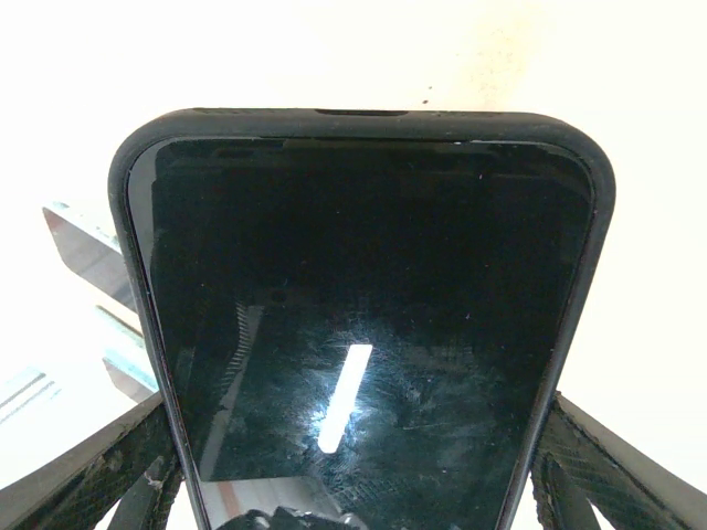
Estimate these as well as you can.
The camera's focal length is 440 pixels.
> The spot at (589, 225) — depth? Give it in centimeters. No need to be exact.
6 cm
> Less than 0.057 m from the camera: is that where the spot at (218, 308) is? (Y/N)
N
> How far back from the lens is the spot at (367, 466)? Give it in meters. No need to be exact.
0.09 m
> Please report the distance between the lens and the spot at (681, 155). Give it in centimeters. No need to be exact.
11 cm
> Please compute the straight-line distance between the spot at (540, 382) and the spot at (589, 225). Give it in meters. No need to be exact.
0.03 m
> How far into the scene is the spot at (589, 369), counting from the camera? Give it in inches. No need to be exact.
7 in
